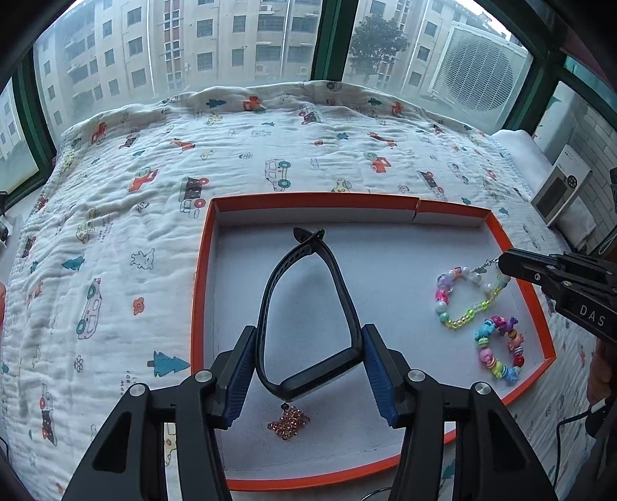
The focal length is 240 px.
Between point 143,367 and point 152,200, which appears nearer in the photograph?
point 143,367

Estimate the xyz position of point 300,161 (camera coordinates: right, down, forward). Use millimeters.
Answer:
(-10, -121, 251)

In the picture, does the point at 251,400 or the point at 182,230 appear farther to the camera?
the point at 182,230

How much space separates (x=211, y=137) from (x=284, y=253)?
0.686 feet

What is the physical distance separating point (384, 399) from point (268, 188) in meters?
0.207

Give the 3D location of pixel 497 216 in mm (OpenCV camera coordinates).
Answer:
(284, -78, 268)

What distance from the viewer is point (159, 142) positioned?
245mm

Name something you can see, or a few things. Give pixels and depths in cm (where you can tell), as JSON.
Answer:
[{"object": "pastel bead bracelet", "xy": [462, 296]}, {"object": "small pinkish beaded charm", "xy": [289, 419], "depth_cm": 12.0}, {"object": "black wristband", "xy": [304, 308], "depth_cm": 16.1}, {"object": "wide green-framed window", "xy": [331, 39]}, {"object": "shallow orange tray", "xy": [199, 277], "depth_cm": 13.5}, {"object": "white quilt", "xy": [115, 231], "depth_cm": 17.5}]

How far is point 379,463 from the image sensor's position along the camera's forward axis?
90 millimetres

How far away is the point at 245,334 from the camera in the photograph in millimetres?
111

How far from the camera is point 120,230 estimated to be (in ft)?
0.578

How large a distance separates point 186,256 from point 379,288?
155mm

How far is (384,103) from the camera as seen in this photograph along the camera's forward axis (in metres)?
0.357

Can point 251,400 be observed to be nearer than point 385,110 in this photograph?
Yes

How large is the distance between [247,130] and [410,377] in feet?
1.081

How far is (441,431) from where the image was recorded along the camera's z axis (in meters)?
0.048

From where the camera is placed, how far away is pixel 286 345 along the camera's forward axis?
14.6cm

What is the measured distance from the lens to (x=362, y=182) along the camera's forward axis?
247 mm
